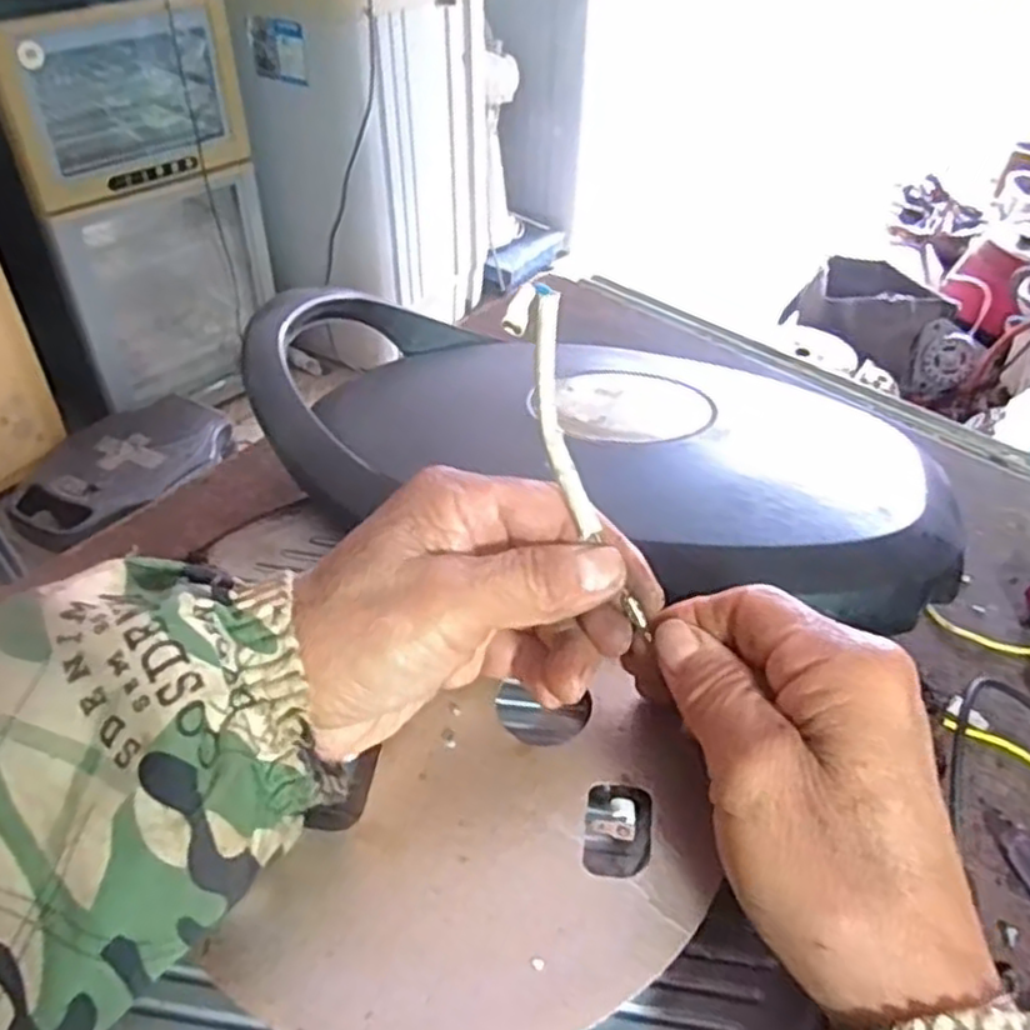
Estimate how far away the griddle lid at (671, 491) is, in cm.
44.3
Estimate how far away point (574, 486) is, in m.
0.271
